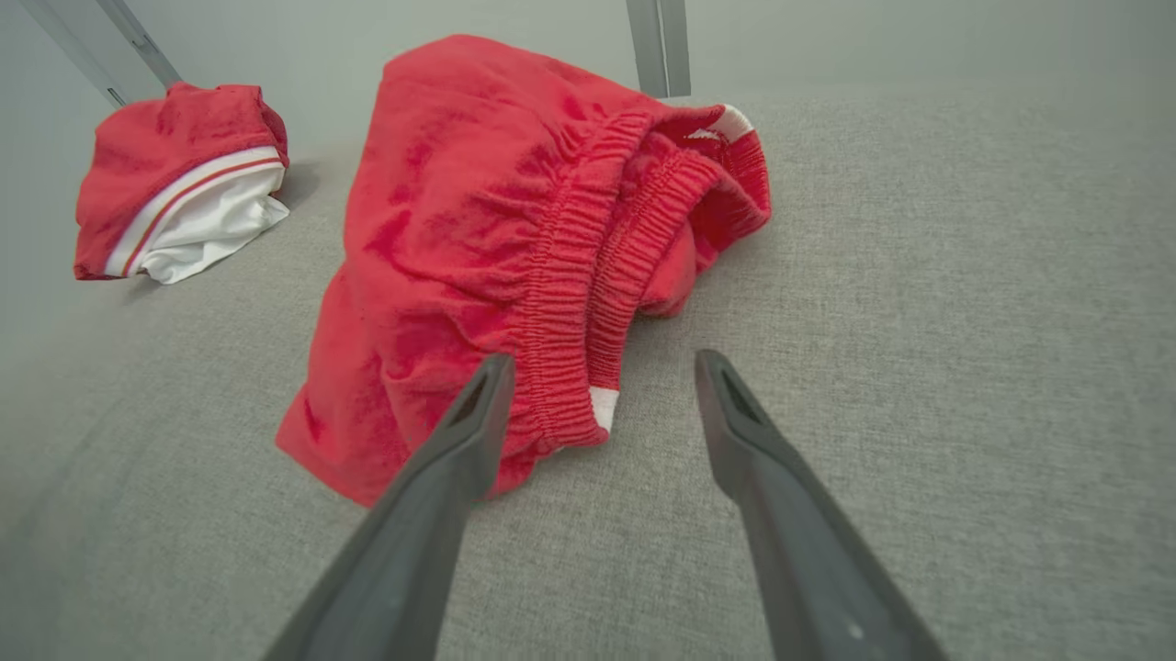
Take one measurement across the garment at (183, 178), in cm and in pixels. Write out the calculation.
Real size ~ 15.1 cm
Endpoints: (179, 279), (187, 84)
Size in pixels = sqrt((187 - 179)**2 + (279 - 84)**2) = 195 px
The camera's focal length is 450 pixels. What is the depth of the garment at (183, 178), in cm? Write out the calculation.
Depth = focal length * real size / size in pixels = 450 * 15.1 / 195 = 34.8 cm
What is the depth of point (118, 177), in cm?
32.6
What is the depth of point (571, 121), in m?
0.153
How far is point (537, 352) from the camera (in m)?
0.137
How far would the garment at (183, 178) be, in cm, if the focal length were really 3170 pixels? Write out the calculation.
Depth = focal length * real size / size in pixels = 3170 * 15.1 / 195 = 245.5 cm
